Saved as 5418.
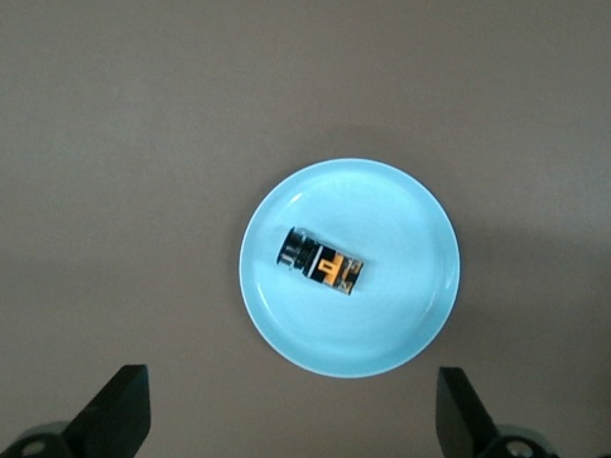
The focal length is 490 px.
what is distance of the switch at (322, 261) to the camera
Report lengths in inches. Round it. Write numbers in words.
Sixteen inches.

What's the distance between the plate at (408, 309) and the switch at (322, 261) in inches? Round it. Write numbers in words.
Four inches.

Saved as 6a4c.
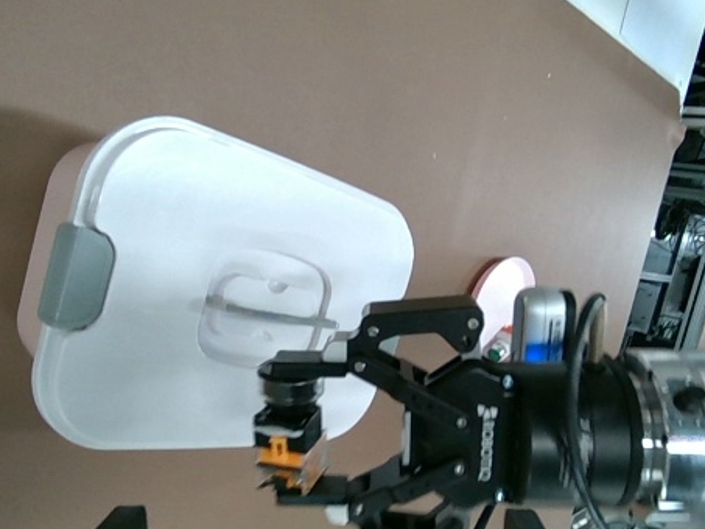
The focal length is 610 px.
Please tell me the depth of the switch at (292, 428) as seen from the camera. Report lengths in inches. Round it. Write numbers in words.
Twelve inches.

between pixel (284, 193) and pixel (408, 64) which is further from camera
Pixel (408, 64).

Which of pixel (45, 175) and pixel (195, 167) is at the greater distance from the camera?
Pixel (45, 175).

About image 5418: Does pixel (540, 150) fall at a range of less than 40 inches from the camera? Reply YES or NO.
YES.

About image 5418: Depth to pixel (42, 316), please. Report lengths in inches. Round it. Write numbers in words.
Seventeen inches.

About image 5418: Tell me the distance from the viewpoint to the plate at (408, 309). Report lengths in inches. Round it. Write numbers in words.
Seventeen inches.

